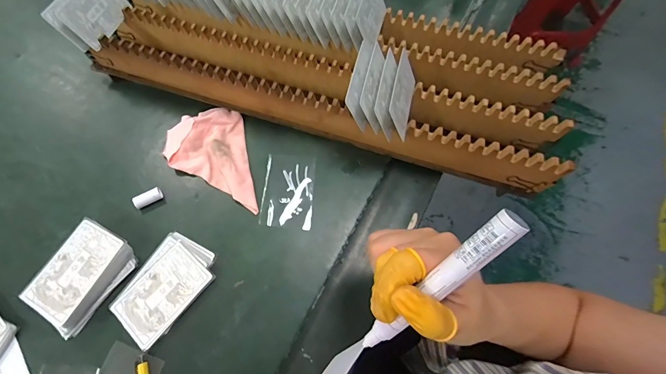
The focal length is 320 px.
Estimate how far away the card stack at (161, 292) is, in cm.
32.4
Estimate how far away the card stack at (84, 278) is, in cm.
32.2
